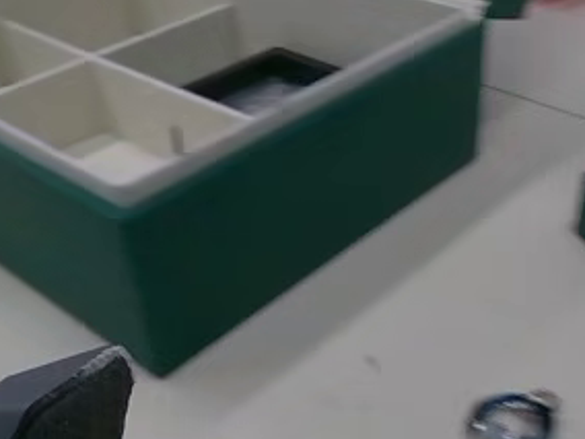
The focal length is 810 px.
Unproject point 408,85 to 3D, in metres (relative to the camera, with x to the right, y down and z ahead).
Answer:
(0.040, -0.045, 0.283)

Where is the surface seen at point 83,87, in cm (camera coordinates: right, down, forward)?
(-8.9, -5.5, 35.8)

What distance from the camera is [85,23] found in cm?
44.1

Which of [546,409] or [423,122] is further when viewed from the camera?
[423,122]

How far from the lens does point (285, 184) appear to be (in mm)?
252

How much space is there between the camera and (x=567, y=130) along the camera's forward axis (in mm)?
352

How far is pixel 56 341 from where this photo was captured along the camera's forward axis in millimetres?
258

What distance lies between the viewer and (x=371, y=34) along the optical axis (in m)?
0.344

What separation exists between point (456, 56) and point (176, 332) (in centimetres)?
14.5

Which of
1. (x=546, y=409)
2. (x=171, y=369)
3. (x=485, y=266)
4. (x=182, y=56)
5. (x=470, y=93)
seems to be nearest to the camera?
(x=546, y=409)

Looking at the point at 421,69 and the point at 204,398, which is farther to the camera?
the point at 421,69

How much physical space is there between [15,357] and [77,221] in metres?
0.056

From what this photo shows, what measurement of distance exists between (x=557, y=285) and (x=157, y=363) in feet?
0.437

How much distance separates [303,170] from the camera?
0.256 metres

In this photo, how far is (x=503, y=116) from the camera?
0.366m

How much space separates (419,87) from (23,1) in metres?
0.228

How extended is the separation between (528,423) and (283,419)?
0.068 meters

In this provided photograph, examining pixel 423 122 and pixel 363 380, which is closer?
pixel 363 380

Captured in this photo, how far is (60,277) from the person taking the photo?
0.256 meters

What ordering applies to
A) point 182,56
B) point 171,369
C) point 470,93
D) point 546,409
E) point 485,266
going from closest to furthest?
1. point 546,409
2. point 171,369
3. point 485,266
4. point 470,93
5. point 182,56

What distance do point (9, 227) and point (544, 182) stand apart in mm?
200

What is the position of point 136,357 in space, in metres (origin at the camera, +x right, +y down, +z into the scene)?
(-0.047, 0.043, 0.244)

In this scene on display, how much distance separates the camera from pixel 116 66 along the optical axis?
0.349m
